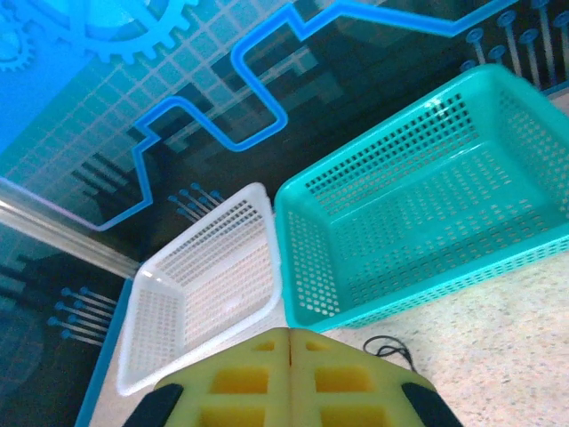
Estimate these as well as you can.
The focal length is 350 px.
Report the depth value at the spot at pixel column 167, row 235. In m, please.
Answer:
0.871 m.
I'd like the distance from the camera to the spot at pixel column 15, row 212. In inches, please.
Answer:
31.2 in.
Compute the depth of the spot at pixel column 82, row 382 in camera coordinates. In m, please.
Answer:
0.808 m.
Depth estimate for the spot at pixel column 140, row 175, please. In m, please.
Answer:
0.701 m.
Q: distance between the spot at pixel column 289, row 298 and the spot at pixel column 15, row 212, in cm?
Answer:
73.0 cm.
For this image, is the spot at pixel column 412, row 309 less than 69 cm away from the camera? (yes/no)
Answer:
Yes.
